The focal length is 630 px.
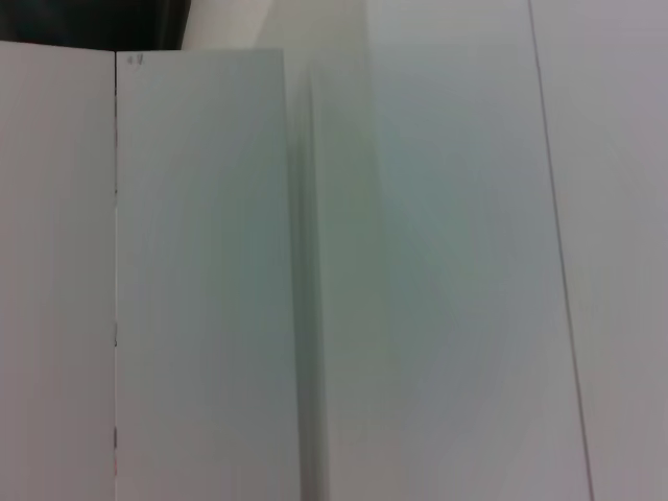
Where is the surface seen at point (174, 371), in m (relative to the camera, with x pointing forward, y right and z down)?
(1.298, -0.340, 0.241)

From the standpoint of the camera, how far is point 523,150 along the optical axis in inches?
24.20

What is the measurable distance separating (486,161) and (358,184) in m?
0.397

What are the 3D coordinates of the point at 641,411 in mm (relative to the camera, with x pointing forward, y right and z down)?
(475, 224, 118)

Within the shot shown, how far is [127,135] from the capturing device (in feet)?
4.457

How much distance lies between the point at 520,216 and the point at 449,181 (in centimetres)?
14.9

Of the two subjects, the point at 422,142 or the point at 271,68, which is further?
the point at 271,68

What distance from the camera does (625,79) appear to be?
0.488 metres

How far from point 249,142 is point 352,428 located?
655 millimetres

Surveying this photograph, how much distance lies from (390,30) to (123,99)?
71.1 cm

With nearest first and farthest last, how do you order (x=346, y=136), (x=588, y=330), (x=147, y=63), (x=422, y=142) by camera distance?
(x=588, y=330) → (x=422, y=142) → (x=346, y=136) → (x=147, y=63)

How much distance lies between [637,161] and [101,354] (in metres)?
1.108

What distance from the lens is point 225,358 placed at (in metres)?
1.311

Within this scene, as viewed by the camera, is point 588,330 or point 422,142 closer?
point 588,330

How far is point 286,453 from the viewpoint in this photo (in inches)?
50.93

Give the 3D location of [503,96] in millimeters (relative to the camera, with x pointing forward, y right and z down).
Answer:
(645, 165, -159)

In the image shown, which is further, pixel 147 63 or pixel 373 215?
pixel 147 63

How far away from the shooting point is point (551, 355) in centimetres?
57.7

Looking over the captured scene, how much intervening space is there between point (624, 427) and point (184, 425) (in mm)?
980

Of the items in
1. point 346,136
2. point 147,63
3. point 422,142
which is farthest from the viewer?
point 147,63

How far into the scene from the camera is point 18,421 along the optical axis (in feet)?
4.079

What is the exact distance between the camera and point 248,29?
1957 mm

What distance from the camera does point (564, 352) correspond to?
561mm
